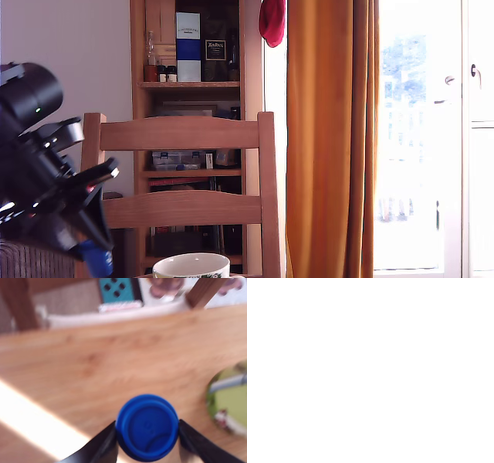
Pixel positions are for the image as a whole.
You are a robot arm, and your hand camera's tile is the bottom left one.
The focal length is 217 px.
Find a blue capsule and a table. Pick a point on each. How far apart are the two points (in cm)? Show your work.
Blue capsule: at (147, 427), depth ≈ 11.3 cm
Table: at (127, 362), depth ≈ 20.6 cm
Difference in the image plane ≈ 4.2 cm
Depth difference = 20.6 - 11.3 = 9.3 cm
Distance = sqrt(difference in the image plane^2 + depth difference^2) = sqrt(4.2^2 + 9.3^2) = 10.2 cm
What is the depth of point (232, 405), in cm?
18.7
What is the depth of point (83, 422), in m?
0.19
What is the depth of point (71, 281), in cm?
23.4
